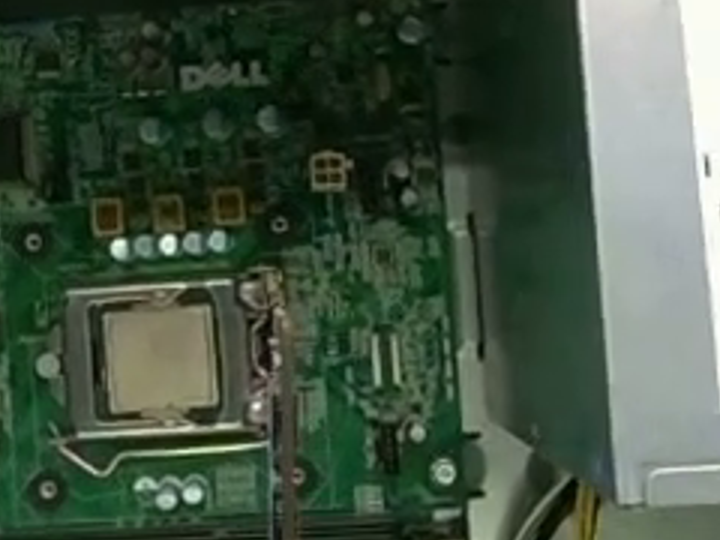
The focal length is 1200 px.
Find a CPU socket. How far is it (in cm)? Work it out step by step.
Location: (157, 349)
Edges: (67, 364), (246, 354)
Size in pixels = √((246 - 67)² + (364 - 354)²) = 179 px
Physical size ≈ 5.4 cm
Depth = focal length · physical size / size in pixels = 1200 · 5.4 / 179 = 36.2 cm
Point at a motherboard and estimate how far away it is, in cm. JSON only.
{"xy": [4, 280], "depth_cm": 36.2}
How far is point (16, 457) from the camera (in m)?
0.359
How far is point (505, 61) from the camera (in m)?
0.292
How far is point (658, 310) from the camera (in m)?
0.211
